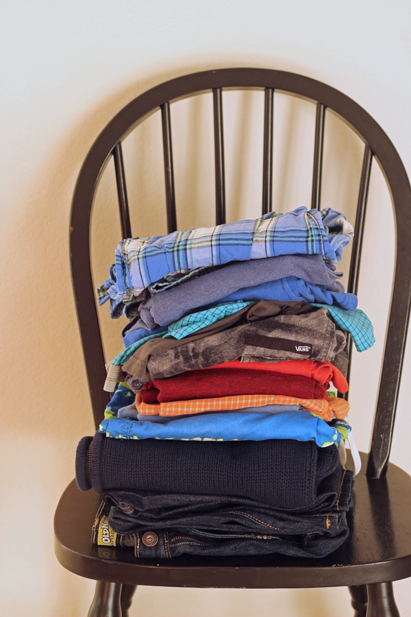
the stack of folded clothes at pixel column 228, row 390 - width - 25 centimetres.
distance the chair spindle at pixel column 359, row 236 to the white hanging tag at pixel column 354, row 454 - 29 centimetres.
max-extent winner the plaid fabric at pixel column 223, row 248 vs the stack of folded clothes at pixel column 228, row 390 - The stack of folded clothes.
